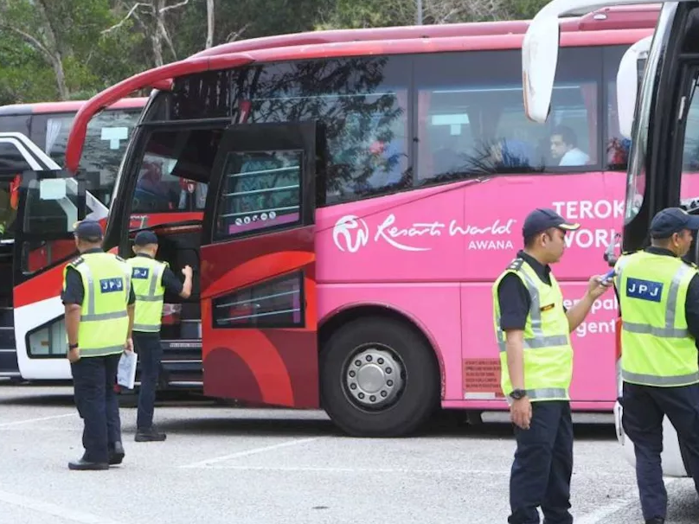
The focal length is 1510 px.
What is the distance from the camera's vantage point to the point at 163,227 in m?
15.2

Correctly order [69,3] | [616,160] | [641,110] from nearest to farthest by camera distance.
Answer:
[641,110]
[616,160]
[69,3]

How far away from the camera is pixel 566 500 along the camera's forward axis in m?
7.43

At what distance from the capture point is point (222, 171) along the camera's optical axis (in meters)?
13.4

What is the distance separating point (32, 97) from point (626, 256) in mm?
28066

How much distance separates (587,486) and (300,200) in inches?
163

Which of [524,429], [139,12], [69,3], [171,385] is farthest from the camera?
[139,12]

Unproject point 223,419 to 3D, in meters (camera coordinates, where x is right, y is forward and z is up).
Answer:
(-1.27, 15.24, -1.59)

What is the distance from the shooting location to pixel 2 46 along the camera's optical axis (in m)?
41.1

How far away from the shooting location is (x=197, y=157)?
46.6 feet

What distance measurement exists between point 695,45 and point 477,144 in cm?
413

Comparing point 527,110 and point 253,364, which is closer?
point 527,110

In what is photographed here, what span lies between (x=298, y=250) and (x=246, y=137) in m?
1.15

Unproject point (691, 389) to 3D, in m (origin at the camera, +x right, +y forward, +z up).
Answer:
(1.79, 7.98, -0.67)

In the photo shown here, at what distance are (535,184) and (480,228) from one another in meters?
0.58

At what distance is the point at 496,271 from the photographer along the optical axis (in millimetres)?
12589

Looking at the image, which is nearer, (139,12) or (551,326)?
(551,326)

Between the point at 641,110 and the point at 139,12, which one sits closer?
the point at 641,110

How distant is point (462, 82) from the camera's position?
12804 millimetres

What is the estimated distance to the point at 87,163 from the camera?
18.4 meters

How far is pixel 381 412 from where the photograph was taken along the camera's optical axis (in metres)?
13.0

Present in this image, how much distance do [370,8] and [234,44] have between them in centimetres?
2309

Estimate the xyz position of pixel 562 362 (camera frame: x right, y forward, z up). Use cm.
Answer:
(102, 726, -48)
